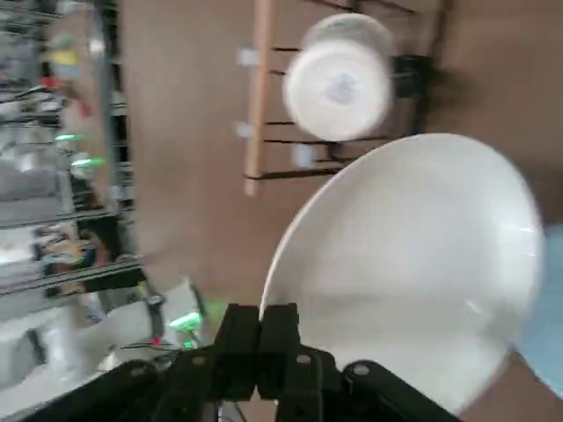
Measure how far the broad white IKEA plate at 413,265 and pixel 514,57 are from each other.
23.7 centimetres
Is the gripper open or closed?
Closed.
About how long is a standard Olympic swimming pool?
50 metres
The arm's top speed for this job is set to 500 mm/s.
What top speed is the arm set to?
500 mm/s
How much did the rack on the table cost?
The photo can't tell.
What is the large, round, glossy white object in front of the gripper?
It is a white plate.
